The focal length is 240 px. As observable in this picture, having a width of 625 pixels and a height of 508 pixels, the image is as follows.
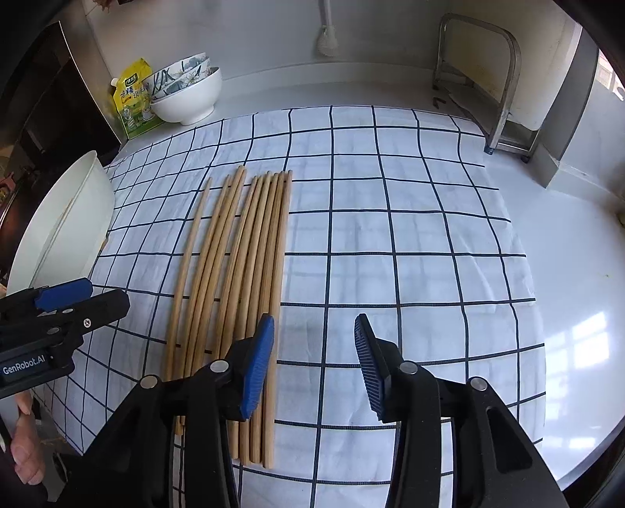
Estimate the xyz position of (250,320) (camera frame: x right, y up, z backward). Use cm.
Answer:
(-4.2, -3.6, -15.4)

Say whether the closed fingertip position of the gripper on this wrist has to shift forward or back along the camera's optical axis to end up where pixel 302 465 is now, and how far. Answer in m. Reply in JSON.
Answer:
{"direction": "back", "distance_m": 0.020}

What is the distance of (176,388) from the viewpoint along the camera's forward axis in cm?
6.9

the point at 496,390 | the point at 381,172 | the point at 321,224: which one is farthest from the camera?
the point at 381,172

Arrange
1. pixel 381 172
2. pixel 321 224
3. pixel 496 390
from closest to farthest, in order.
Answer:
pixel 496 390
pixel 321 224
pixel 381 172

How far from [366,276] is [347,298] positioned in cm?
2.1

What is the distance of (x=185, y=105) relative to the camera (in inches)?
10.82

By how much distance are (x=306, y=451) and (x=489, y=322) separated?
148mm

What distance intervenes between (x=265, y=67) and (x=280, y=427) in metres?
0.516

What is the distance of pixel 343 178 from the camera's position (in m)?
0.209

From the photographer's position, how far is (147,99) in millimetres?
322

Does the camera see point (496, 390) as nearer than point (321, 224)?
Yes

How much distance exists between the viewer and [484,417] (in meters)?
0.048

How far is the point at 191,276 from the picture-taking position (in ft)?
0.591

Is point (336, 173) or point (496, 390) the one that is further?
point (336, 173)

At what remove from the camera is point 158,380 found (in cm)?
6.4

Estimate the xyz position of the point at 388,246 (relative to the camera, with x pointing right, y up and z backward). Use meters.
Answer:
(0.055, 0.015, -0.171)

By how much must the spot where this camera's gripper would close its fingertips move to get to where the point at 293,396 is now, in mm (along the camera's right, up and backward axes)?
(-14, -43, -3)

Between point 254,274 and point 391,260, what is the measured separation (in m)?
0.098

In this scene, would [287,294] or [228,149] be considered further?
[228,149]

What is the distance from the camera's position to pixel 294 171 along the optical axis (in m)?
0.222

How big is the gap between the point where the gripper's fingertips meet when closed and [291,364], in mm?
31

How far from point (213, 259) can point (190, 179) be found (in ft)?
0.434

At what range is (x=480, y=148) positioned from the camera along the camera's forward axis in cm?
19.7

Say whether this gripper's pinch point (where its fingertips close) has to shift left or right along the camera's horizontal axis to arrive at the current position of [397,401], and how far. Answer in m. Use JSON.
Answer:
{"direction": "right", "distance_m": 0.026}

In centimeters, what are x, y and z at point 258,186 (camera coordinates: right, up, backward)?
(-5.2, 7.5, -21.3)

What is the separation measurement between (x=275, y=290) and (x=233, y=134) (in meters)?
0.217
